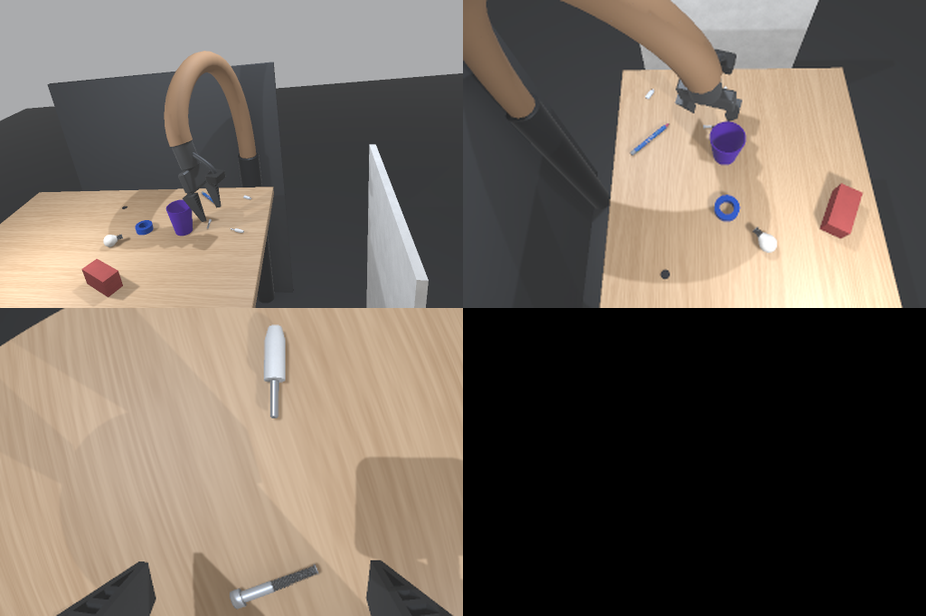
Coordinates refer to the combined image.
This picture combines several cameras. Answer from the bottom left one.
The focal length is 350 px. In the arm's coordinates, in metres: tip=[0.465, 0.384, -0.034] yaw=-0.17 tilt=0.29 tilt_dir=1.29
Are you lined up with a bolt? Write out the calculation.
Bolt: pixel (269, 587)
Going straight down, the gripper lands at: (260, 557)
Gap right in the picture ~ 0.003 m
Gap up in the picture ~ -0.014 m
Picture right, in the arm's axes = (cos(yaw), sin(yaw)) = (cos(-0.17), sin(-0.17)) = (0.986, -0.169)
Picture up, in the arm's axes = (-sin(yaw), cos(yaw)) = (0.169, 0.986)
Move = gap right * picture right + gap up * picture up = 0.003 * (0.986, -0.169) + (-0.014) * (0.169, 0.986) = (0.001, -0.014) m
Goal = tip + move = (0.465, 0.384) + (0.001, -0.014) = (0.466, 0.370) m
Length of the move = sqrt(0.001**2 + (-0.014)**2) = 0.014 m
Lined up (within 0.02 m)? 0.014 < 0.02, so yes
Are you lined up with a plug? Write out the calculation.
Plug: pixel (274, 364)
Going straight down, the gripper lands at: (260, 557)
Gap right in the picture ~ 0.008 m
Gap up in the picture ~ 0.091 m
Picture right, in the arm's axes = (cos(yaw), sin(yaw)) = (cos(-0.17), sin(-0.17)) = (0.986, -0.169)
Picture up, in the arm's axes = (-sin(yaw), cos(yaw)) = (0.169, 0.986)
Move = gap right * picture right + gap up * picture up = 0.008 * (0.986, -0.169) + 0.091 * (0.169, 0.986) = (0.023, 0.088) m
Goal = tip + move = (0.465, 0.384) + (0.023, 0.088) = (0.488, 0.472) m
Length of the move = sqrt(0.023**2 + 0.088**2) = 0.091 m
Lined up (within 0.02 m)? 0.091 >= 0.02, so no
